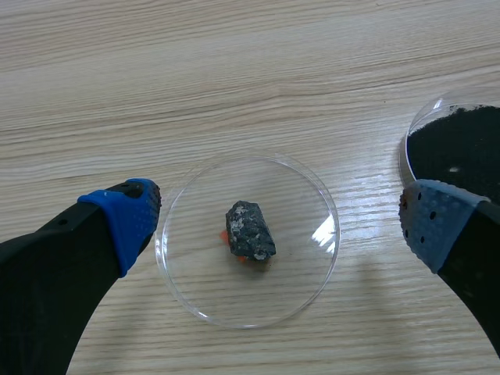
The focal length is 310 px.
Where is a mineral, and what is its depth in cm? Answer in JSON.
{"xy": [250, 232], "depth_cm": 14.1}
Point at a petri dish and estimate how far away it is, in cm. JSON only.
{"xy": [180, 290], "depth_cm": 15.1}
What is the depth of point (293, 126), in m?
0.185
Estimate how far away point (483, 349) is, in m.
0.125
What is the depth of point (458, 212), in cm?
8.4
